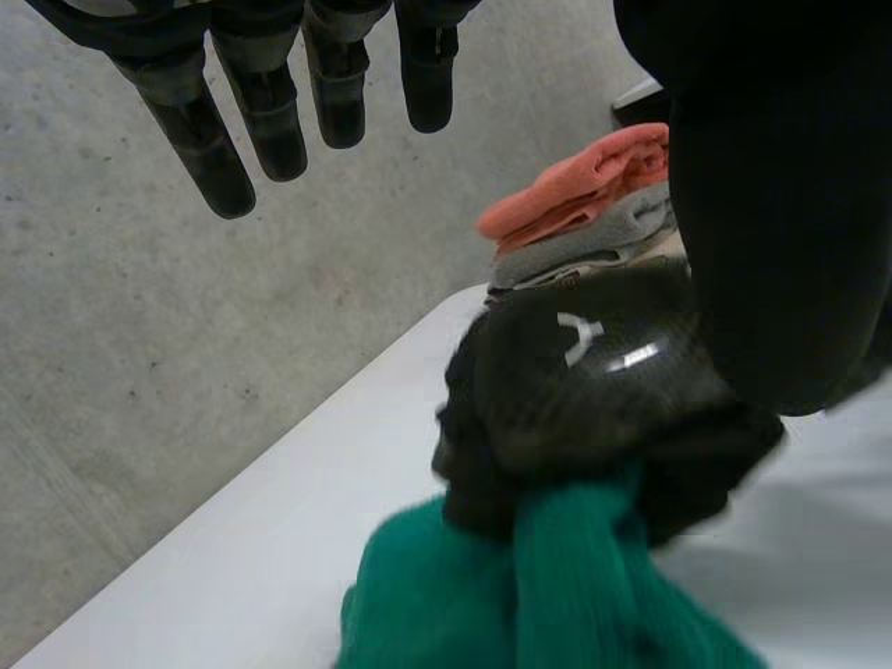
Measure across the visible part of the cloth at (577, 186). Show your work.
Actual span ≈ 6.7 cm
Edge pixels: (563, 161), (594, 217)
Span in the image = √((594 - 563)² + (217 - 161)²) = 64 px
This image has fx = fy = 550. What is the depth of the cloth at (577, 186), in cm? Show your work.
Distance from the camera = focal length · actual span / span in the image = 550 · 6.7 / 64 = 57.6 cm
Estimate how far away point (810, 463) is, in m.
0.30
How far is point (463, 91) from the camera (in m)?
1.10
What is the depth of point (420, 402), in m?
0.61
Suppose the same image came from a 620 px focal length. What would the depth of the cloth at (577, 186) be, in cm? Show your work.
Distance from the camera = focal length · actual span / span in the image = 620 · 6.7 / 64 = 64.9 cm
